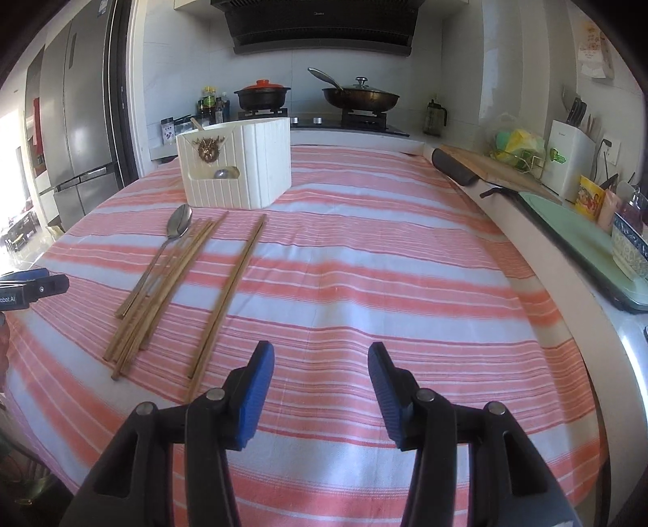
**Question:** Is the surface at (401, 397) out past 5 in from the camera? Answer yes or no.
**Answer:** no

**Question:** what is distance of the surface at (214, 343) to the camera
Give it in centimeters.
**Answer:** 16.9 cm

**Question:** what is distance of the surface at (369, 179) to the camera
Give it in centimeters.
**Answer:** 44.1 cm

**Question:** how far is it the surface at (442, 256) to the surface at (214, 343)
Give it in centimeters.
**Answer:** 24.7 cm

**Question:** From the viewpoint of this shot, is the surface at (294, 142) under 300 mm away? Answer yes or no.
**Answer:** no

